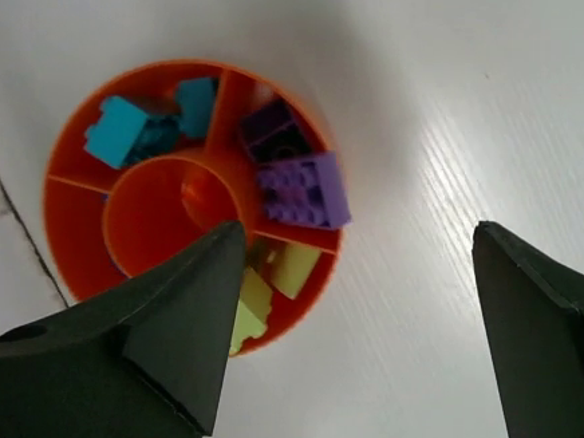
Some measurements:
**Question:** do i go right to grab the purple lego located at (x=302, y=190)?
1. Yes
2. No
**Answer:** 2.

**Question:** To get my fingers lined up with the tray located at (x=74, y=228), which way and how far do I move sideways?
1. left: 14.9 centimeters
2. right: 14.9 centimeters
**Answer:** 1.

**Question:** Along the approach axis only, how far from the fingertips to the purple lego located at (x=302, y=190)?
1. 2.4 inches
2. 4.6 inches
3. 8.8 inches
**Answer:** 1.

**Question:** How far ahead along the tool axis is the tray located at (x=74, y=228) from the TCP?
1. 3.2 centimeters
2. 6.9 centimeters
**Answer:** 2.

